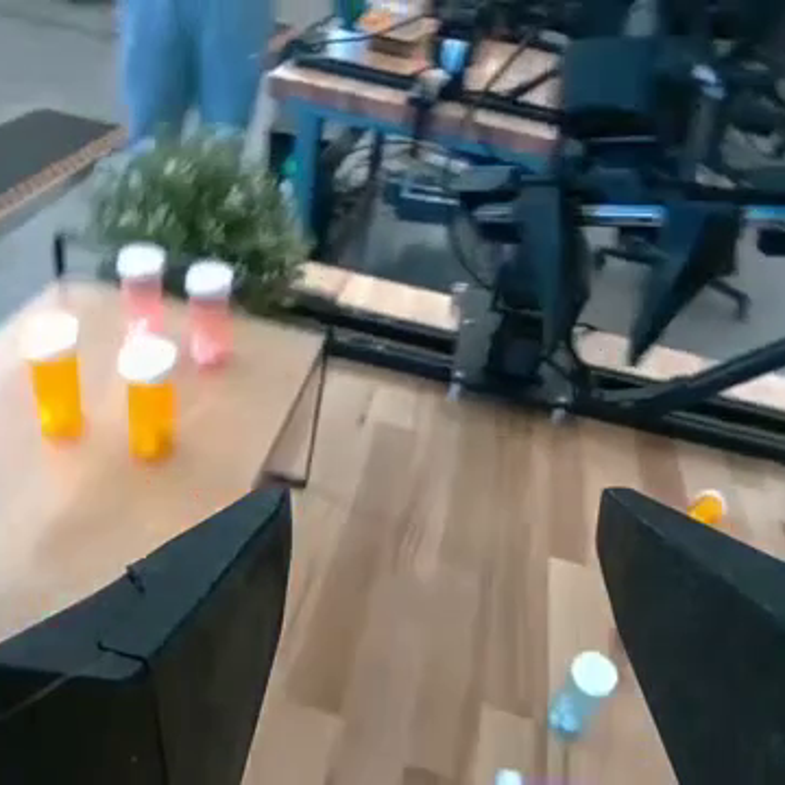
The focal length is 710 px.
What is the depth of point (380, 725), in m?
0.434
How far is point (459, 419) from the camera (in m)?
0.690
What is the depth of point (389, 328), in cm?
76.7
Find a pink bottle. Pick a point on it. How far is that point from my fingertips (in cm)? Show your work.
Where the fingertips would meet: at (460, 521), depth ≈ 11.0 cm
Pink bottle: at (208, 273), depth ≈ 42.2 cm
Forward = object depth - fingertip depth = 42.2 - 11.0 = 31.2 cm
Right of the fingertips ≈ -12.2 cm
Down from the fingertips ≈ -9.4 cm
Total distance = √(forward² + right² + down²) = √(31.2² + (-12.2)² + (-9.4)²) = 34.8 cm
